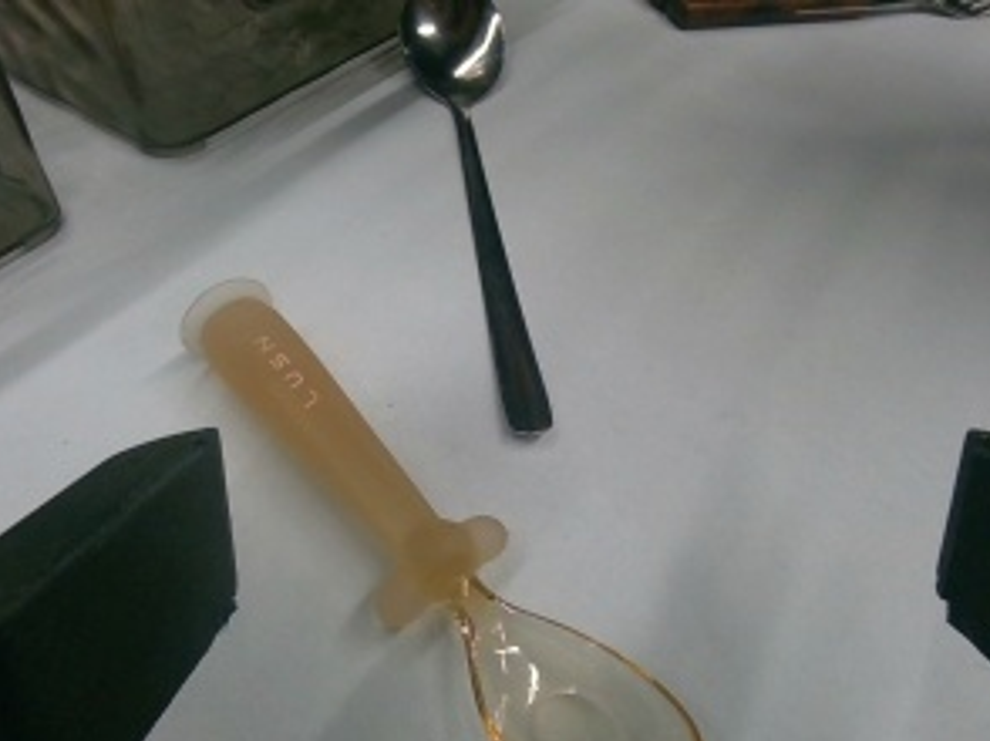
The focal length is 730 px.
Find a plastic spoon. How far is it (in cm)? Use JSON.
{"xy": [594, 739], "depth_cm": 12.6}
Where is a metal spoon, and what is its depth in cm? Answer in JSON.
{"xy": [452, 82], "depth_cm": 23.8}
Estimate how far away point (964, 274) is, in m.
0.224
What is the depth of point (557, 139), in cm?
23.9
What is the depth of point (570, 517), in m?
0.153
